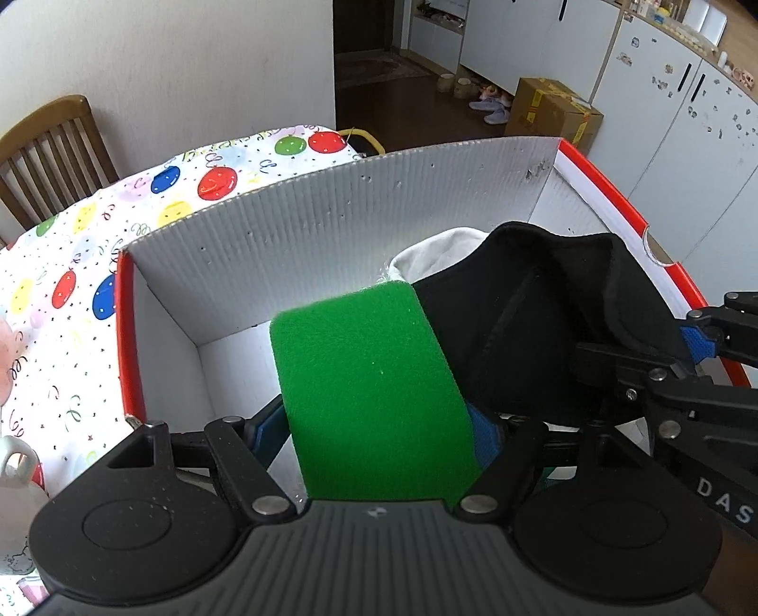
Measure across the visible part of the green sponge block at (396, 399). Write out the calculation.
Real span ≈ 6.1 cm
Edges: (290, 429), (456, 383)
Span in the image = √((456 - 290)² + (429 - 383)²) = 172 px
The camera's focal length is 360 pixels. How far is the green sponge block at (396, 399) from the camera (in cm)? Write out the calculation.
Depth = focal length × real span / span in the image = 360 × 6.1 / 172 = 12.8 cm
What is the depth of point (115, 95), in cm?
61.3
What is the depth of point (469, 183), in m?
0.201
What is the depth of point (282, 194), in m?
0.156
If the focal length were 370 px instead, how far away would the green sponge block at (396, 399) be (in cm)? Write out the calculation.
Depth = focal length × real span / span in the image = 370 × 6.1 / 172 = 13.1 cm
